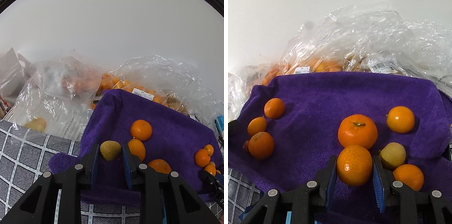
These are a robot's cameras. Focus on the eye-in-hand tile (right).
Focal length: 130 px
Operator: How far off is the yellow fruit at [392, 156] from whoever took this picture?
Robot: 10.8 cm
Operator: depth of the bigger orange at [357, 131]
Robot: 12.4 cm
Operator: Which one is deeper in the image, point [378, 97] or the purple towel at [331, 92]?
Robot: The purple towel at [331, 92]
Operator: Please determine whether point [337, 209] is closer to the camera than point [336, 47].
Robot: Yes
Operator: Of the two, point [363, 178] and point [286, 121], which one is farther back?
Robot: Point [286, 121]
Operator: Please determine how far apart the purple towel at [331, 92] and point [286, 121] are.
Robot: 9.4 cm
